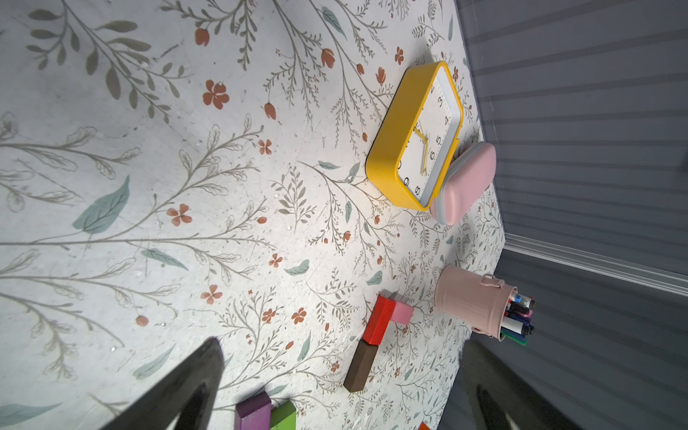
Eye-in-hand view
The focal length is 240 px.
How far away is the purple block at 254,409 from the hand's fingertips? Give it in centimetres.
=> About 18 centimetres
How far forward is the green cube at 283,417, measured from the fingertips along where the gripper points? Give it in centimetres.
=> About 7 centimetres
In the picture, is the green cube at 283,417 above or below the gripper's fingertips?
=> Below
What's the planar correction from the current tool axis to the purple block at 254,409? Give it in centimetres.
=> 8 centimetres left, 15 centimetres down
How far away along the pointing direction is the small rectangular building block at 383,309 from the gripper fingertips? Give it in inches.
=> About 7 inches
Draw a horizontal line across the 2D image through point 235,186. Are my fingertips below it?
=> Yes
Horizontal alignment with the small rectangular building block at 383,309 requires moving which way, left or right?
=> Right
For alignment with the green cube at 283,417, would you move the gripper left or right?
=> Left
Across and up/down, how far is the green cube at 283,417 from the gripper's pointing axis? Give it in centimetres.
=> 6 centimetres left, 19 centimetres down
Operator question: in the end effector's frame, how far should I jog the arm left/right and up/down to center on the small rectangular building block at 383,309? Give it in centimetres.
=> 5 centimetres right, 17 centimetres down
